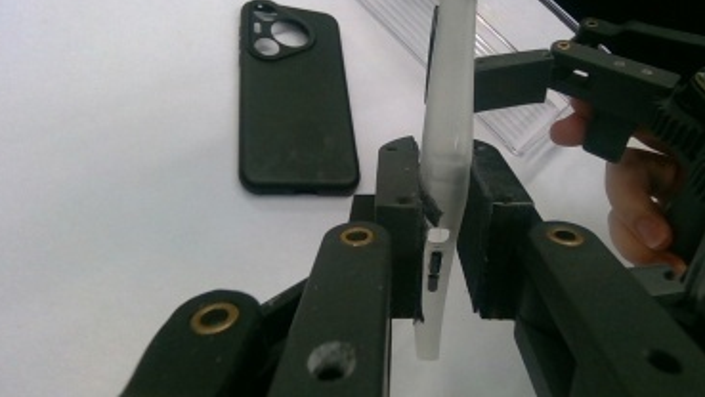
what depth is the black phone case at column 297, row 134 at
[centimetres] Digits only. 27.4
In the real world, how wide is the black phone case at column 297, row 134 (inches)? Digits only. 2.9
